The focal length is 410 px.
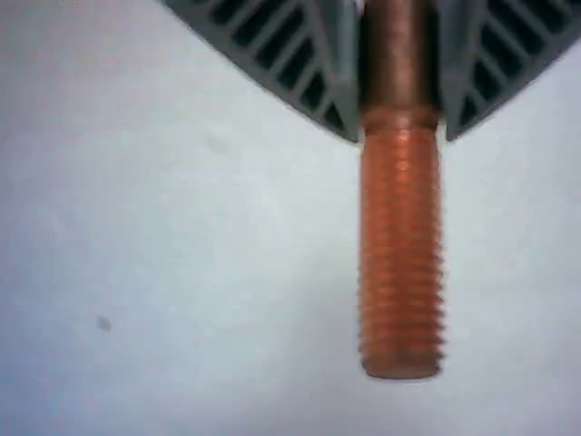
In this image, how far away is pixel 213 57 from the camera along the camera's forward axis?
5.96 inches

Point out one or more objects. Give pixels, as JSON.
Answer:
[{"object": "copper bolt", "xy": [399, 255]}]

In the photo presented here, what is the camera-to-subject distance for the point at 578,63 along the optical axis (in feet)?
0.458

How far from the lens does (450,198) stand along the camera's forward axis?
0.167 meters

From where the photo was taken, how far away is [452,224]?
0.172m
